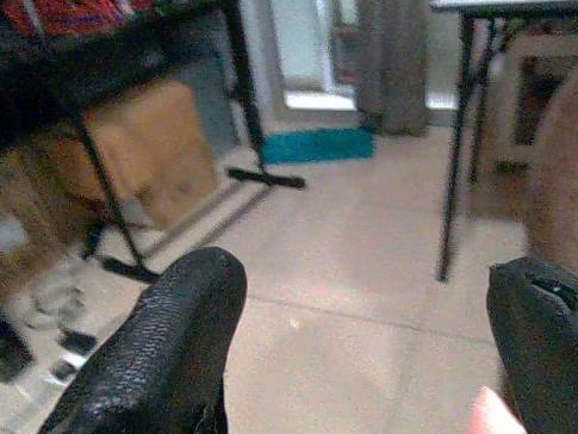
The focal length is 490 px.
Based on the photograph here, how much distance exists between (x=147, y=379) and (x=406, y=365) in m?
1.042

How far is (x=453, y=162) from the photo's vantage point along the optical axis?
1015mm

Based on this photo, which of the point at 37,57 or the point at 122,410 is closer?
the point at 122,410

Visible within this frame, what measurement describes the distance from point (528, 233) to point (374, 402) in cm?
53.0

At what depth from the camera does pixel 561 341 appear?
0.068 m

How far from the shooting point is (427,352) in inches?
40.91

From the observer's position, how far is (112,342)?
6.7cm

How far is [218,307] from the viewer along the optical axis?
0.073m

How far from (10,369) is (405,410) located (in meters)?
0.899

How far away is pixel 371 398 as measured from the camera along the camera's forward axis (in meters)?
0.974

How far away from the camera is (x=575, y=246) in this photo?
0.568m

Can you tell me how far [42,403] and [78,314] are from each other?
267 mm

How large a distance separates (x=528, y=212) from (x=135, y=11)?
1.159 m

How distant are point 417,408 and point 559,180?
0.565 m

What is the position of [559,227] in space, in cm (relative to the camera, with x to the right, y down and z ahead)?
(33.3, 1.2, 57.1)

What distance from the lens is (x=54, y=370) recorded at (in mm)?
1126

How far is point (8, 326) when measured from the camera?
3.779 ft

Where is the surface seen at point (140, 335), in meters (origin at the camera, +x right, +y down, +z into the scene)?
(-0.020, 0.016, 0.065)

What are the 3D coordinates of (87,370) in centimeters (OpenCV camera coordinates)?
(-2.5, 1.9, 6.2)

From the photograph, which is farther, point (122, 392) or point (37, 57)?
point (37, 57)
